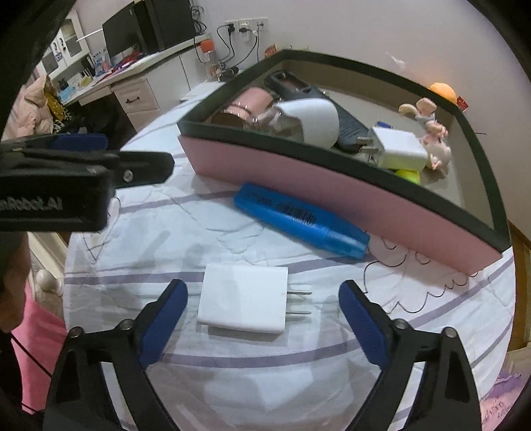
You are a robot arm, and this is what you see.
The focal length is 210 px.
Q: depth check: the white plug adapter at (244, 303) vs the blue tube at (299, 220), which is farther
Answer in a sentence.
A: From the camera's viewpoint, the farther of the white plug adapter at (244, 303) and the blue tube at (299, 220) is the blue tube.
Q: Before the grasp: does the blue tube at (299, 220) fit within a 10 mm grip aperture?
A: No.
